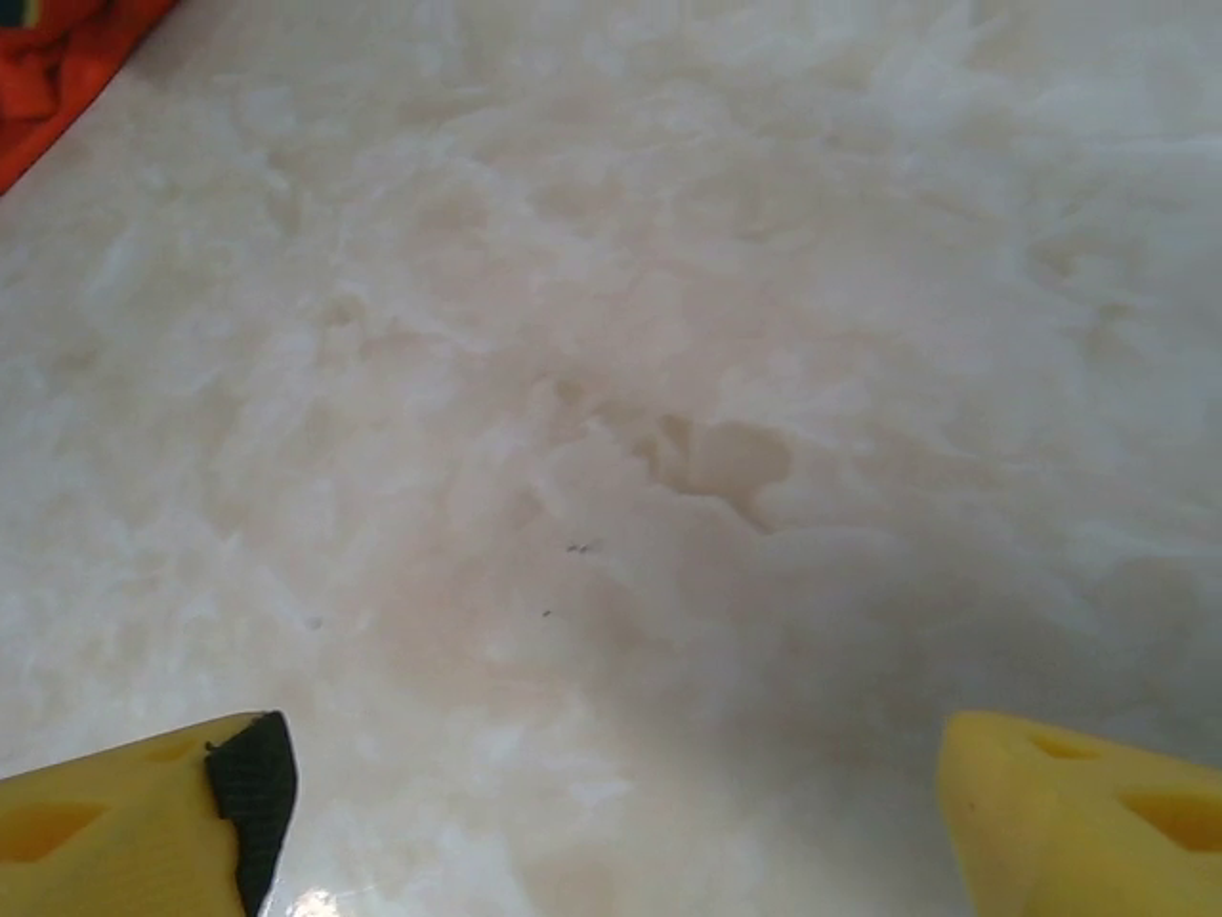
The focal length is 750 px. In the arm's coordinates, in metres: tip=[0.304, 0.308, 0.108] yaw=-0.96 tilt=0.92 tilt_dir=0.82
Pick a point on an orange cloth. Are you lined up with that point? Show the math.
Orange cloth: at (58, 65)
Spot straight below the gripper: (720, 781)
Gap right in the picture: about -0.289 m
Gap up in the picture: about 0.313 m
Picture right, in the arm's axes = (cos(yaw), sin(yaw)) = (cos(-0.96), sin(-0.96)) = (0.574, -0.819)
Picture up, in the arm's axes = (-sin(yaw), cos(yaw)) = (0.819, 0.574)
Move = gap right * picture right + gap up * picture up = -0.289 * (0.574, -0.819) + 0.313 * (0.819, 0.574) = (0.090, 0.416) m
Goal = tip + move = (0.304, 0.308) + (0.090, 0.416) = (0.394, 0.724) m
Length of the move = sqrt(0.090^2 + 0.416^2) = 0.426 m
Lined up (within 0.02 m)? 0.426 >= 0.02, so no
